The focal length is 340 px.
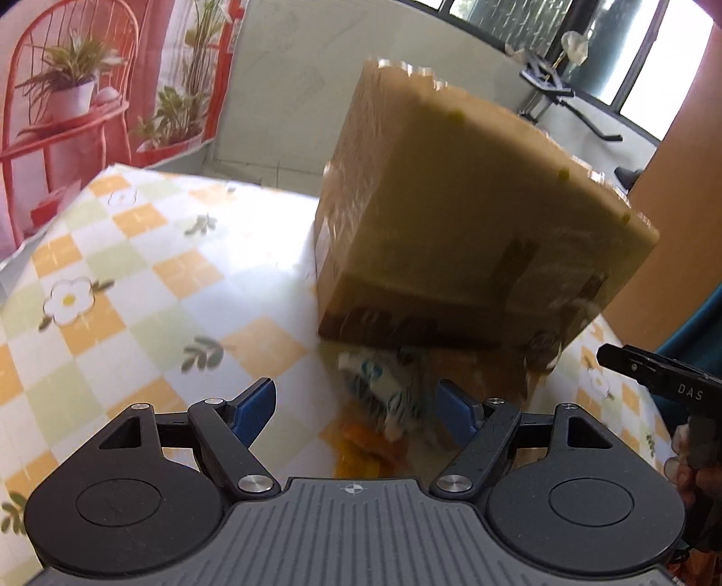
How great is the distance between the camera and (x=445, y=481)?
0.062 metres

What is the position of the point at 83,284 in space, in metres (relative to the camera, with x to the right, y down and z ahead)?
(-0.238, -0.019, 0.219)

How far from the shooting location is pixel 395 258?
21.4 cm

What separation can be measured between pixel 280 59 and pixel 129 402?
53.84 inches

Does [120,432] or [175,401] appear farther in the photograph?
[175,401]

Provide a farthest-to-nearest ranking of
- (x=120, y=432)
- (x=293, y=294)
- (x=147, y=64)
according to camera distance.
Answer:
(x=147, y=64)
(x=293, y=294)
(x=120, y=432)

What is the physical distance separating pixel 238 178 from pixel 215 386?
1251mm

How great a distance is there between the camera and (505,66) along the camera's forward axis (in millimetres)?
1247

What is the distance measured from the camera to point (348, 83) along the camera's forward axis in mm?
1201

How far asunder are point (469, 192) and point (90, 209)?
37.8 cm

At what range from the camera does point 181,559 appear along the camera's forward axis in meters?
0.037

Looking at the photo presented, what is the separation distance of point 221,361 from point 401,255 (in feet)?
0.484

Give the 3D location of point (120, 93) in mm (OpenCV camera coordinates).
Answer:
(-608, -543, 566)

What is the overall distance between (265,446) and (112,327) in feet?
0.489

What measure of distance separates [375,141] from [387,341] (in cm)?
16.1

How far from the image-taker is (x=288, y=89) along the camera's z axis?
3.801 ft

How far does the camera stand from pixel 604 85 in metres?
1.015

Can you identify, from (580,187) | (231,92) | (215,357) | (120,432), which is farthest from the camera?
(231,92)

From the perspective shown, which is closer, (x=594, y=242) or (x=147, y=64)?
(x=594, y=242)

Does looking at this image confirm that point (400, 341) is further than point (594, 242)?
Yes

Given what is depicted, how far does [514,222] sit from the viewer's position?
0.641ft

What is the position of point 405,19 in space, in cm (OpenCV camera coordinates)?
(19.6, -120.8, 102.1)

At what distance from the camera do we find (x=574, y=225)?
0.197 metres
